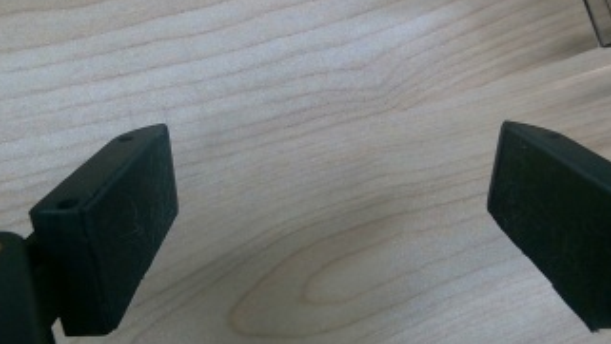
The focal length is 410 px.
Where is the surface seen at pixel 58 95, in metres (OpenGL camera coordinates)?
(-0.077, 0.024, -0.127)

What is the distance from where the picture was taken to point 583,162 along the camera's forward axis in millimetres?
77

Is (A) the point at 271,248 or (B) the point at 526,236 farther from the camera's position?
(A) the point at 271,248

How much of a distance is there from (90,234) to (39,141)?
74 mm

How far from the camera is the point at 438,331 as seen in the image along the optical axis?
0.401ft

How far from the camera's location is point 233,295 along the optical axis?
0.119 metres

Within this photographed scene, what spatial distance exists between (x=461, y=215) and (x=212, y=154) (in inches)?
3.17

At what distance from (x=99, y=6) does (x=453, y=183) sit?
13.1 centimetres

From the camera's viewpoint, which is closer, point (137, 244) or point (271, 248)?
point (137, 244)

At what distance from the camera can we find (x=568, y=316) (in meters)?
0.127

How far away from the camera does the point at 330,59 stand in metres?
0.139

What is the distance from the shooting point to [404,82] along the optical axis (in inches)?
5.51

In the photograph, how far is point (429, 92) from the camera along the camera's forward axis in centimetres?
14.0

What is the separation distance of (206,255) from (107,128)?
0.050 meters

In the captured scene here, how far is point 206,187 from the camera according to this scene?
0.125 meters

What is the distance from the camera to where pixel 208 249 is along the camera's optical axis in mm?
121

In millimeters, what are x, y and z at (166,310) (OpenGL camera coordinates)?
(-39, -39, -116)

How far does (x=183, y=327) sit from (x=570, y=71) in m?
0.156

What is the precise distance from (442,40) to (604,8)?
4.9 cm

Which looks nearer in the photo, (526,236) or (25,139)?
(526,236)

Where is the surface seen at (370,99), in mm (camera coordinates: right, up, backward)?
(22, 24, -137)
